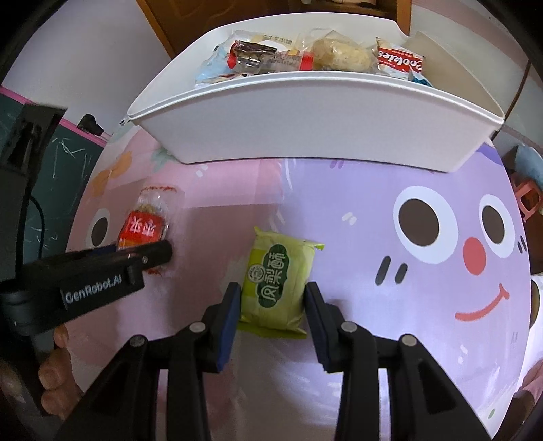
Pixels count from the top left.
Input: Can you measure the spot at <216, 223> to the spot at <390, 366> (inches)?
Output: roughly 6.2 inches
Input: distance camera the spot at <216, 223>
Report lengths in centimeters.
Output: Depth: 17.0 centimeters.
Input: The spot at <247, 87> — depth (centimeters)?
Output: Its depth is about 10.1 centimeters.
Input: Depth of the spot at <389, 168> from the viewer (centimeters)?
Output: It's about 15.4 centimeters away.
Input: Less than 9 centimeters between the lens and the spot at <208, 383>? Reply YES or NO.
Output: NO
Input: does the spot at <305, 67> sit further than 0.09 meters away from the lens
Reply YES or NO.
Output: YES
